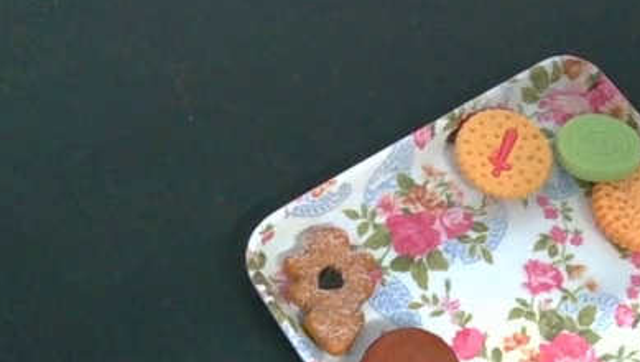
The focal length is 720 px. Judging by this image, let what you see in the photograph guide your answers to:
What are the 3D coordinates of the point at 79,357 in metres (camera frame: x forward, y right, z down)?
(0.303, -0.094, 0.071)

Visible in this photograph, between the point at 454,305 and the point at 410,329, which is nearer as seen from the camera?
the point at 410,329

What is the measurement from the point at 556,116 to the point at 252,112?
0.155 meters

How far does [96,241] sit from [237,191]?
6.2 centimetres

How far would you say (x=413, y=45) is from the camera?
0.382 m

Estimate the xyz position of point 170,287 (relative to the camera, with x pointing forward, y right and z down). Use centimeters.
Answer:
(31.8, -6.2, 4.5)

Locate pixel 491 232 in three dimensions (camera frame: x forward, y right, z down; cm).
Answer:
(33.3, 8.1, 2.5)

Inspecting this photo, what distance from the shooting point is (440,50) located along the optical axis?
0.382 metres

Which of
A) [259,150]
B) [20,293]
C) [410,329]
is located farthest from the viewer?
[259,150]

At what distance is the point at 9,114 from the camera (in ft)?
1.149

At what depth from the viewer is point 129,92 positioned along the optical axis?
1.178 ft

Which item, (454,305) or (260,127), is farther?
(260,127)

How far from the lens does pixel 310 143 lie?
0.352 meters

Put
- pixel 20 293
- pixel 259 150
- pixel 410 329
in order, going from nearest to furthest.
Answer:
1. pixel 410 329
2. pixel 20 293
3. pixel 259 150

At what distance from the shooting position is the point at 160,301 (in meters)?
0.314

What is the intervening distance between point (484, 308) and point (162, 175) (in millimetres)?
157

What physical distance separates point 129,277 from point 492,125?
178 mm

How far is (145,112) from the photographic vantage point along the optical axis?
355 mm

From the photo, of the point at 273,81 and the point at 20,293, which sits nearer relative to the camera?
the point at 20,293

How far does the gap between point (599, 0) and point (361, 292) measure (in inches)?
9.26

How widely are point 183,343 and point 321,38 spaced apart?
0.168m

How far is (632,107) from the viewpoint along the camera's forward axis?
0.357m

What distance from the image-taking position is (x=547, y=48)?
1.273 feet
